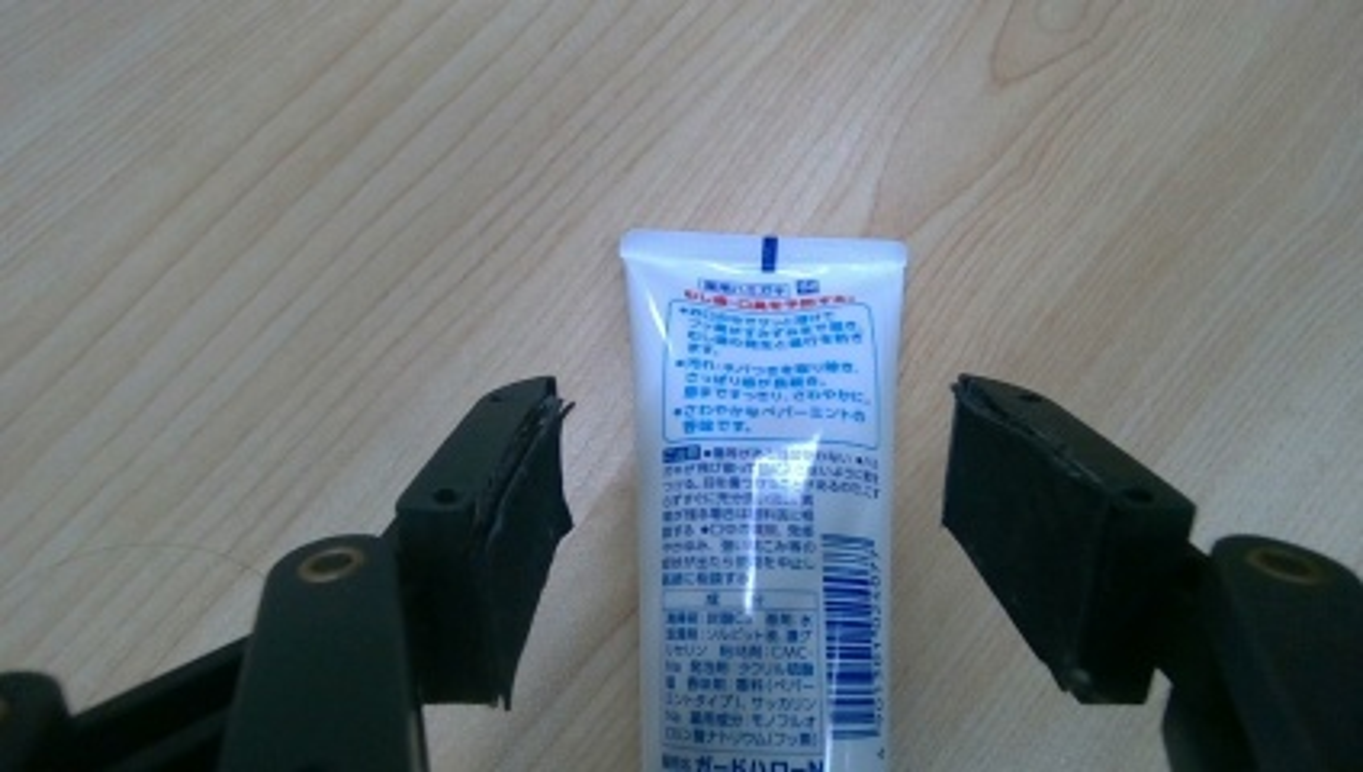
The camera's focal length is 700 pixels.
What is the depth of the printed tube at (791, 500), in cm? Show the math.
Physical size ≈ 4.5 cm
Edges: (641, 500), (888, 500)
Size in the image = 888 - 641 = 247 px
Distance = focal length × physical size / size in the image = 700 × 4.5 / 247 = 12.8 cm
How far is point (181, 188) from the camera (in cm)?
16.5
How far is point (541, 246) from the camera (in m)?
0.160
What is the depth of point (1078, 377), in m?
0.152
